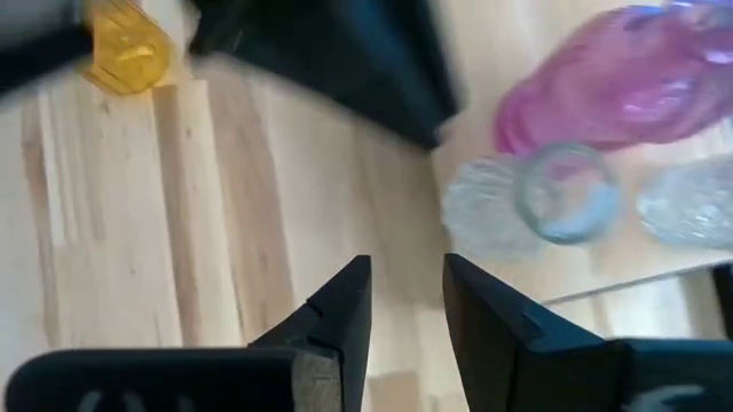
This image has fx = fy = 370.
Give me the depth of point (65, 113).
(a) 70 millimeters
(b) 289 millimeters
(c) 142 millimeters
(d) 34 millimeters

(b)

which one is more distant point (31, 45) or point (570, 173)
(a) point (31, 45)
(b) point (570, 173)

(b)

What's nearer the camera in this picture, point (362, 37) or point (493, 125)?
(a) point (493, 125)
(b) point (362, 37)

(b)

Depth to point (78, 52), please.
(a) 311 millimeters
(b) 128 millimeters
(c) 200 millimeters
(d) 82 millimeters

(d)

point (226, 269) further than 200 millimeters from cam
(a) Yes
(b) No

(a)

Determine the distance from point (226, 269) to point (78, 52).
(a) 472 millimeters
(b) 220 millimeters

(b)

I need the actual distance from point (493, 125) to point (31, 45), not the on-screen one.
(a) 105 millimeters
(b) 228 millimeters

(b)

